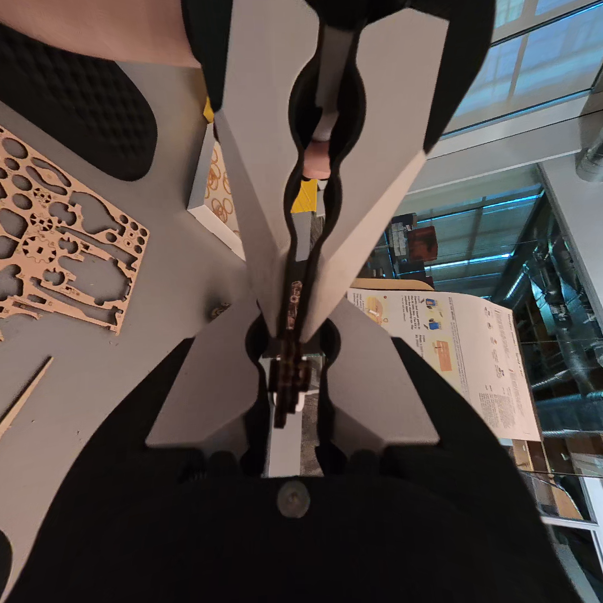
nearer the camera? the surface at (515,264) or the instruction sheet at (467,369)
The instruction sheet at (467,369) is closest.
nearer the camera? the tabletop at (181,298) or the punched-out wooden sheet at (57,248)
The punched-out wooden sheet is closest.
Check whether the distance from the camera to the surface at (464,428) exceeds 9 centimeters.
no
